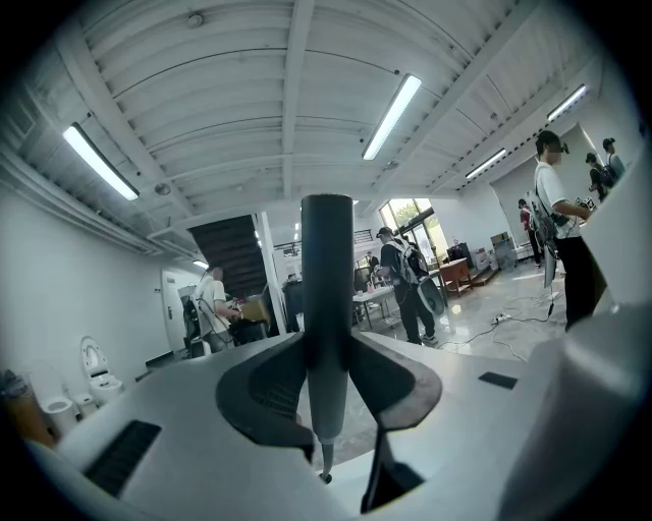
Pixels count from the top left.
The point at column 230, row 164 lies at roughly 2.25 m from the camera.
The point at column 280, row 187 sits 3.87 m from the camera.
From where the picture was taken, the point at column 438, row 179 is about 5.07 m away.
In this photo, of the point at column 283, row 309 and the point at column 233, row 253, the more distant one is the point at column 233, row 253.
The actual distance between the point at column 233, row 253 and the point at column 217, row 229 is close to 1.04 m.
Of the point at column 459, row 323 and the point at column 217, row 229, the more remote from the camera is the point at column 217, row 229.
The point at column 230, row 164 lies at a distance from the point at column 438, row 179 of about 6.92 m.
